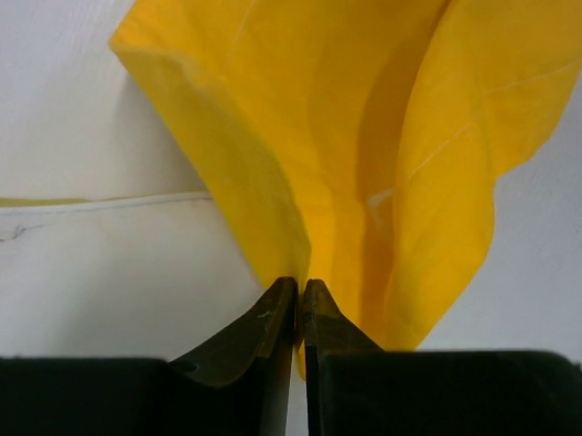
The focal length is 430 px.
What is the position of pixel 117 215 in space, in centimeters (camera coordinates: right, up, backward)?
(-9.0, 0.1, -22.8)

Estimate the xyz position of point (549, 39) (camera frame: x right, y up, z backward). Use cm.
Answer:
(13.9, 9.6, -22.6)

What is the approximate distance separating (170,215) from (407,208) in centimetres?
12.4

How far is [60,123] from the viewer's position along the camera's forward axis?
0.716ft

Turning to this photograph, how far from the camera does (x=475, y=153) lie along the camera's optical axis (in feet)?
0.73

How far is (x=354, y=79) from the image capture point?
0.726 ft

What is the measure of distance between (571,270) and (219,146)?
0.25 meters

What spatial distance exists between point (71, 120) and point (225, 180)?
0.271 ft

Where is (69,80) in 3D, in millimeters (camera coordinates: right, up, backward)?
(-106, 66, -216)

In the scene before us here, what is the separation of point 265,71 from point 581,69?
0.20 metres

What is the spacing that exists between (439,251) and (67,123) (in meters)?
0.20

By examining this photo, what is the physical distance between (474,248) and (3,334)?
254 mm

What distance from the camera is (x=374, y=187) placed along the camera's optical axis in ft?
0.74

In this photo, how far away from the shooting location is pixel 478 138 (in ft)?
0.74

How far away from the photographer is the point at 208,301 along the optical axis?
0.24 metres

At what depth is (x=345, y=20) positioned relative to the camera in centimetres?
21.5

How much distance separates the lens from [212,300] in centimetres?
24.0

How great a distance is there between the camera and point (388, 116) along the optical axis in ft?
0.73
